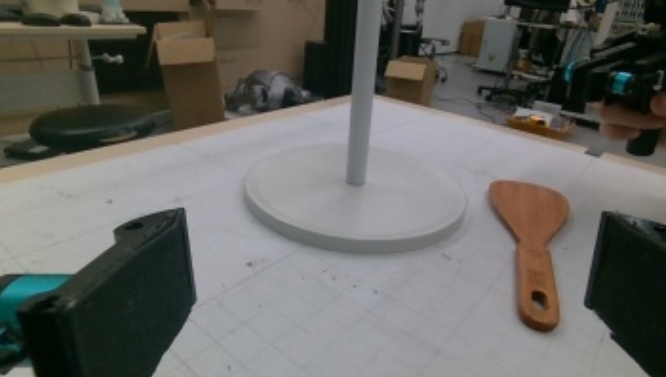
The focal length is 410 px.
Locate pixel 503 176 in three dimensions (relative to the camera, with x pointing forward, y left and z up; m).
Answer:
(0.481, -0.202, 0.015)

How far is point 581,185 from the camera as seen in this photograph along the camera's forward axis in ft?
1.543

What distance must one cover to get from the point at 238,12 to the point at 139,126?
183.3cm

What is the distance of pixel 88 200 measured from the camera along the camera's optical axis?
363mm

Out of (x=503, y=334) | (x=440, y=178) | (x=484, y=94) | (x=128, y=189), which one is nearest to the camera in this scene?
(x=503, y=334)

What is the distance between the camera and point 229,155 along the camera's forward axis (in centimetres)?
48.1

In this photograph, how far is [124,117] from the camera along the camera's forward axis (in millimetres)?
1228

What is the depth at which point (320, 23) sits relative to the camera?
333.2 centimetres

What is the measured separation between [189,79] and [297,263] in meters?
2.224

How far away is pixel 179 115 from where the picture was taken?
7.711ft

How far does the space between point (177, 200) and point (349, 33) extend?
8.653ft

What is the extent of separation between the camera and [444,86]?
387.8 cm

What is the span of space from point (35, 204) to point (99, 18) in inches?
57.40

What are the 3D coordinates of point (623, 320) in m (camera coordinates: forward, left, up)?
(0.083, -0.061, -0.028)

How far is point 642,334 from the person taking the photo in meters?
0.078

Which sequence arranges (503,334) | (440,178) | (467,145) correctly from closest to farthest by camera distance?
(503,334) → (440,178) → (467,145)

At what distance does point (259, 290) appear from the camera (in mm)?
268

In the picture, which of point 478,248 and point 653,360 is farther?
point 478,248

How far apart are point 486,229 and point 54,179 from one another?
0.400m

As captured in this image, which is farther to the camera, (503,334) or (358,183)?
(358,183)

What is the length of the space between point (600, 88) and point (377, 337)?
255mm

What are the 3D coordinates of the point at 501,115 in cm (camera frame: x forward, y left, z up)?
(320.4, -132.2, 57.3)
